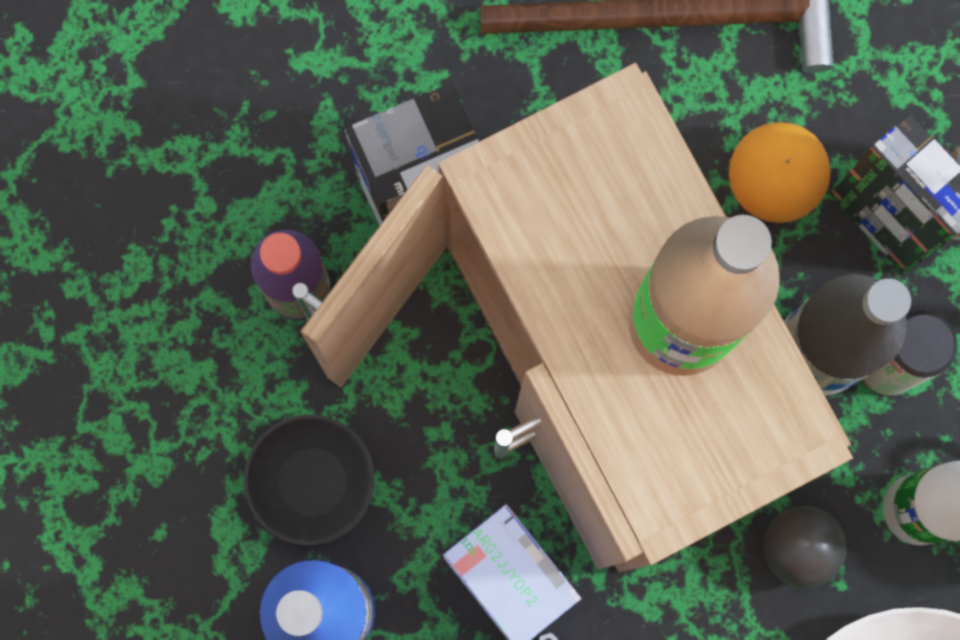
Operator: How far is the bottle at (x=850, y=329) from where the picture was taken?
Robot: 1.41 m
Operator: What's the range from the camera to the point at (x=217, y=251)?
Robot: 1.65 m
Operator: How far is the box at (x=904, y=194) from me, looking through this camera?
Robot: 1.50 m
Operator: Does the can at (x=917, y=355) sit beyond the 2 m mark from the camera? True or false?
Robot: false
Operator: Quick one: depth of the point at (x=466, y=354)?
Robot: 1.64 m
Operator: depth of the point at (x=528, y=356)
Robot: 1.62 m
